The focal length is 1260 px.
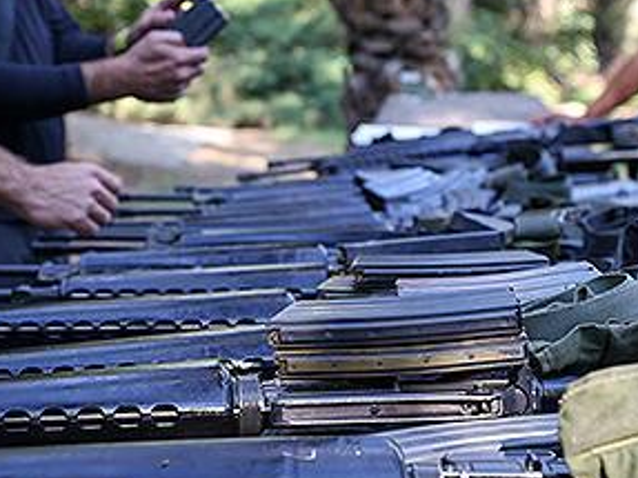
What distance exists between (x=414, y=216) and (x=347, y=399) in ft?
4.15

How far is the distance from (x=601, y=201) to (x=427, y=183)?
402mm

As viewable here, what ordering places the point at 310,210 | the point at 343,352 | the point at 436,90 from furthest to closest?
the point at 436,90 → the point at 310,210 → the point at 343,352

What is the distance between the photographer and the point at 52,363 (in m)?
1.66

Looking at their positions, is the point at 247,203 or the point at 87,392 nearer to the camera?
the point at 87,392

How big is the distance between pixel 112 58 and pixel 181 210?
46cm

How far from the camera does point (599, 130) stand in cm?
362

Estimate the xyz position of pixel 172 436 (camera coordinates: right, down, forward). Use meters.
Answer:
(-0.17, 0.22, 1.44)

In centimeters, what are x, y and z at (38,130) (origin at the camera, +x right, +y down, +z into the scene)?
(-73, -28, 326)

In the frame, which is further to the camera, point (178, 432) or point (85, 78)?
point (85, 78)

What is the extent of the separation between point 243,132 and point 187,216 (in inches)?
620

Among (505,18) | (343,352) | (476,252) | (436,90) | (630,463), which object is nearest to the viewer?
(630,463)

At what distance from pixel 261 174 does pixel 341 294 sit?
2.20 metres

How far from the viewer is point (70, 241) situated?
9.13 feet

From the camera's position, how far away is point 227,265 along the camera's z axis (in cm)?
227

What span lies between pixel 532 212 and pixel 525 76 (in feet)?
68.2

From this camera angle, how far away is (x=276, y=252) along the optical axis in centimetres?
236

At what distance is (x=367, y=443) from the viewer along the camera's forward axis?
1.36m

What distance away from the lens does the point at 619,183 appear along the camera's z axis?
340cm

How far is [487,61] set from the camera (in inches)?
868

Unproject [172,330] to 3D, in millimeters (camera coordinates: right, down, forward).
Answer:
(-218, 134, 1868)

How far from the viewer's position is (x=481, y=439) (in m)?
1.40

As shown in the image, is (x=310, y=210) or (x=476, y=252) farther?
(x=310, y=210)
